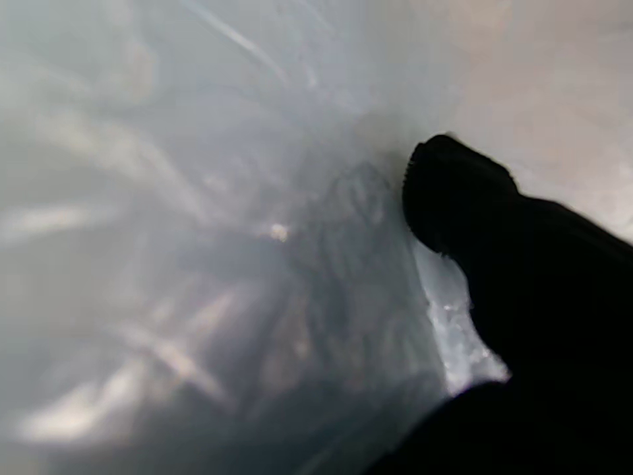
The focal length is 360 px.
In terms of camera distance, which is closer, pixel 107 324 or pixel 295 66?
pixel 107 324

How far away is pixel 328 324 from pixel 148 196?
52mm

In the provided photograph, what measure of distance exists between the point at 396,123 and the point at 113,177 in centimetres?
8.1

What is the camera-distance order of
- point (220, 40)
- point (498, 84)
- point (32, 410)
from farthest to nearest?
point (498, 84), point (220, 40), point (32, 410)

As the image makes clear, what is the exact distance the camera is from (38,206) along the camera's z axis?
74 millimetres

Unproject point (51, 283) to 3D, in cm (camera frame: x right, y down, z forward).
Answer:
(-5.0, 0.9, 7.2)

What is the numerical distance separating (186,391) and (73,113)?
0.203 ft

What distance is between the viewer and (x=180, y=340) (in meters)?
0.08

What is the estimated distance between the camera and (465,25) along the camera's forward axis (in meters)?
0.14

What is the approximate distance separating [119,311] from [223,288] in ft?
0.07

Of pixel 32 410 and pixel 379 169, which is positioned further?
pixel 379 169

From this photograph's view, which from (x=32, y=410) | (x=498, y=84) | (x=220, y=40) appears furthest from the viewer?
(x=498, y=84)

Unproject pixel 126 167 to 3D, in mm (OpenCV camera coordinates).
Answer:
(-41, -15, 82)

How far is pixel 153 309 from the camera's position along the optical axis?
0.257ft

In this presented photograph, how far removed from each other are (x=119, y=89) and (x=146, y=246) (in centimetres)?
3.5

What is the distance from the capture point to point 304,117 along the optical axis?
0.10 metres

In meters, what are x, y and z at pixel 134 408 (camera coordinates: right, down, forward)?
(-0.034, 0.033, 0.071)

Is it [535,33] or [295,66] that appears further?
[535,33]

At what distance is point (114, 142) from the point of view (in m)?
0.08

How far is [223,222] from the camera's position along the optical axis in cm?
8.8

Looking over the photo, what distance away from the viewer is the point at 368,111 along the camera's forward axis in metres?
0.11

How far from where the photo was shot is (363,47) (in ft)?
0.38
